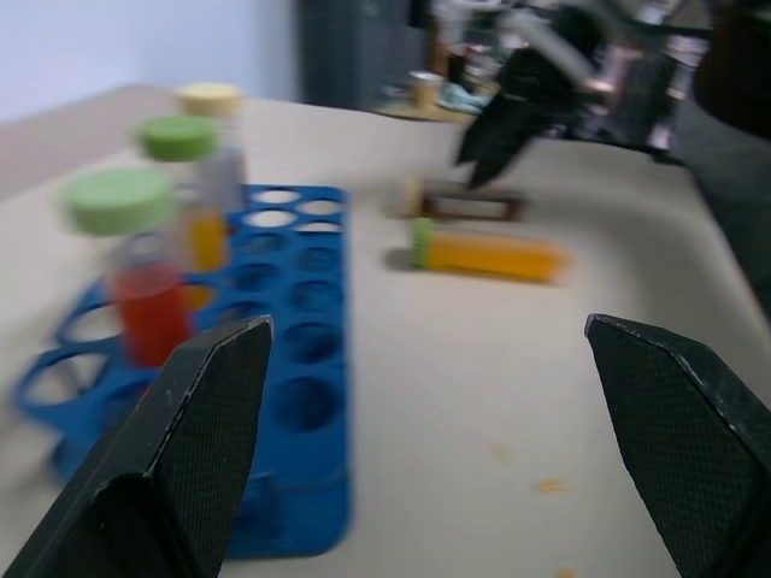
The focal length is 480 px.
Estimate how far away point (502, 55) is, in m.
0.341
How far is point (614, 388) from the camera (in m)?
0.090
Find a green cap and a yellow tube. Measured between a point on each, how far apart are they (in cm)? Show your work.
Green cap: at (113, 201), depth ≈ 16.3 cm
Yellow tube: at (440, 249), depth ≈ 33.6 cm
Offset across the image ≈ 13.3 cm
Depth offset = 33.6 - 16.3 = 17.3 cm
Distance = sqrt(offset across the image^2 + depth offset^2) = sqrt(13.3^2 + 17.3^2) = 21.8 cm
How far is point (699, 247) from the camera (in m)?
0.386
